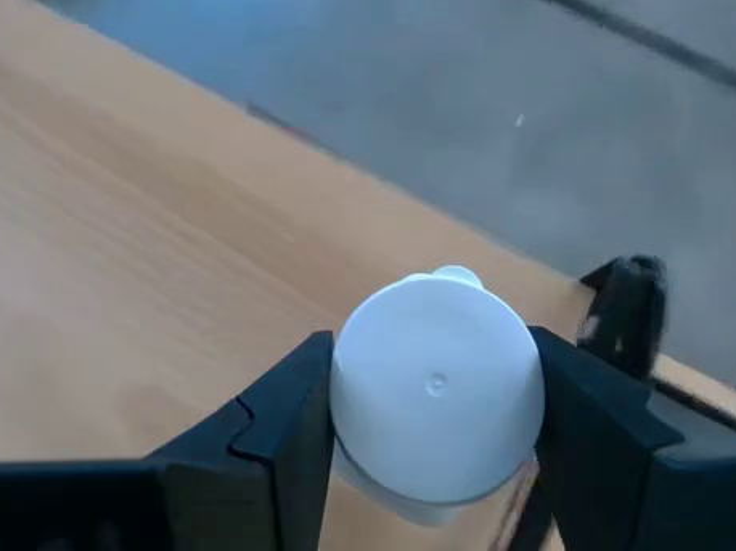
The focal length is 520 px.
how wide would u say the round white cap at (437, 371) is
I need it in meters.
0.039 meters
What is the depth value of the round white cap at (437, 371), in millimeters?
91 millimeters
